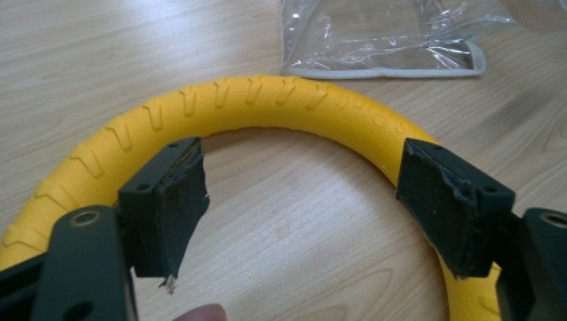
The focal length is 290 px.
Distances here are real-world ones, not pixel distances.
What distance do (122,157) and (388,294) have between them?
0.632ft

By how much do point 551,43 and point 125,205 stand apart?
0.460 metres

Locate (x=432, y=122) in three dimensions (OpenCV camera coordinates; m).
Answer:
(0.134, -0.034, 0.260)

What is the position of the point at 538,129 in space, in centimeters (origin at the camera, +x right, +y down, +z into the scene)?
(23.1, -2.9, 26.2)

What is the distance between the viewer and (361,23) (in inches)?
13.23

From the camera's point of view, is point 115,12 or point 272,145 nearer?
point 272,145

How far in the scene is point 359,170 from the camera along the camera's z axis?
0.751 feet

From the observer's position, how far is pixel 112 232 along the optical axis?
6.4cm

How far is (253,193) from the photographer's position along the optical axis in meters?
0.215

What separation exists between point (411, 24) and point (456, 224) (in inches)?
13.14

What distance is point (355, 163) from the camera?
23.2 cm

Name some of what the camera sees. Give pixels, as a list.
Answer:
- ring (268, 100)

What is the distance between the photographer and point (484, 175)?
0.254 feet

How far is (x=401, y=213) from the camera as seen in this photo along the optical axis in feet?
0.694

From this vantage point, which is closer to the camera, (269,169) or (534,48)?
(269,169)

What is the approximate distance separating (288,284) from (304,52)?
226mm

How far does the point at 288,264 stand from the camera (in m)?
0.189

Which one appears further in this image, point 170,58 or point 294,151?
point 170,58
